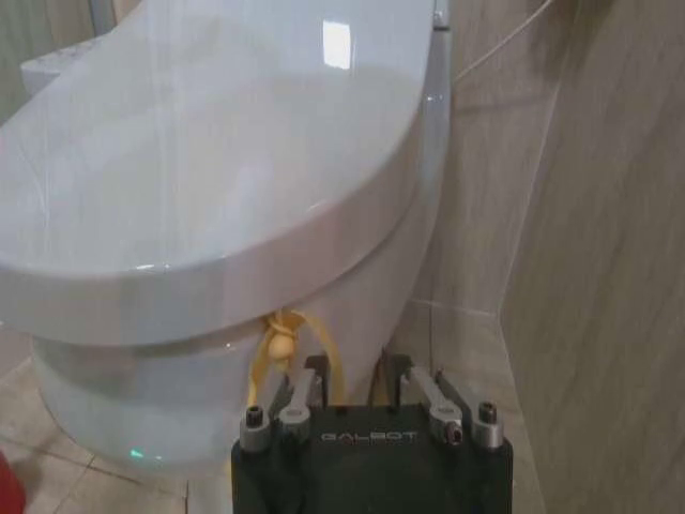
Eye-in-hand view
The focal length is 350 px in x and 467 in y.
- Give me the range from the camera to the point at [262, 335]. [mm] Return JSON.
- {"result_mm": 194}
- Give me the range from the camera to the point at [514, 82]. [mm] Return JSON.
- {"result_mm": 730}
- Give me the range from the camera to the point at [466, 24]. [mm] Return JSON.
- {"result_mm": 714}
